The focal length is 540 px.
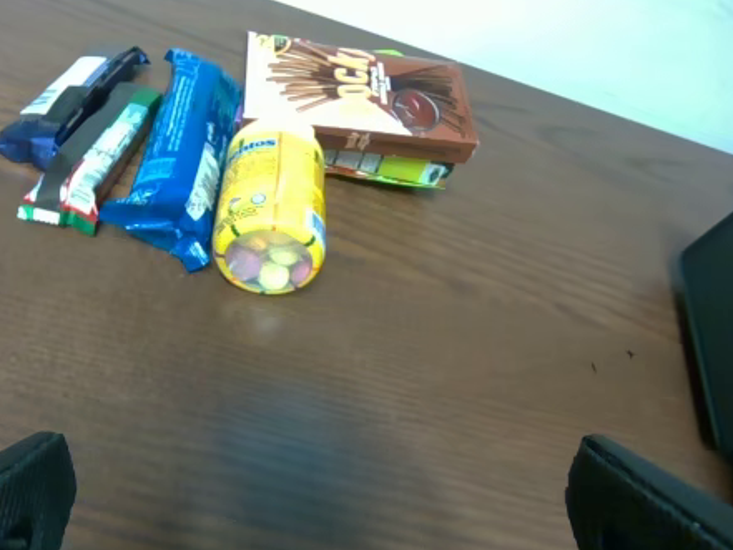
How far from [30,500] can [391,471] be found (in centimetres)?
18.8

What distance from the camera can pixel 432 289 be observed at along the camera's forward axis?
33.8 centimetres

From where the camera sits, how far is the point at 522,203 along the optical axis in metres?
0.445

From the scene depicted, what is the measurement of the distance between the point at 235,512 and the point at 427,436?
0.331ft

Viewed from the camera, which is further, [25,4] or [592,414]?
[25,4]

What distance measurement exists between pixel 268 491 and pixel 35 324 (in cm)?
12.7

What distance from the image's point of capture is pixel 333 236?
33.8 centimetres

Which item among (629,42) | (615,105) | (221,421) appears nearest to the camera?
(221,421)

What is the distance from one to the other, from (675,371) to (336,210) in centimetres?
24.6

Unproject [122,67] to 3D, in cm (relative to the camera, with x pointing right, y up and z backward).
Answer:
(-16.4, 13.9, -34.6)

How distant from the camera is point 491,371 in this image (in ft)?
1.023

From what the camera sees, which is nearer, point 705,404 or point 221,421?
point 221,421

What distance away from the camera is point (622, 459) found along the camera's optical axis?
8.5 cm

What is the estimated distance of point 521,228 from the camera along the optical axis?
0.420 m

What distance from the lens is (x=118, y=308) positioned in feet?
0.819

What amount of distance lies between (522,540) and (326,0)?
1.702ft

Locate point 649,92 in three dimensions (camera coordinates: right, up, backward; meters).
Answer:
(0.325, 0.212, -0.653)

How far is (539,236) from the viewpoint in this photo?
16.60 inches

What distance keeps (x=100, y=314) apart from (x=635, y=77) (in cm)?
63.3

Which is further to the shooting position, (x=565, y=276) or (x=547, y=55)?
(x=547, y=55)

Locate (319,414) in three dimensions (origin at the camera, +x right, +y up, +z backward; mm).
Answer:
(-23, -66, -253)

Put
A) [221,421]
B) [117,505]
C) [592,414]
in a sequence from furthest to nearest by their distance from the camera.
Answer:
[592,414]
[221,421]
[117,505]

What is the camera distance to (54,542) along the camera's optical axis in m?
0.087
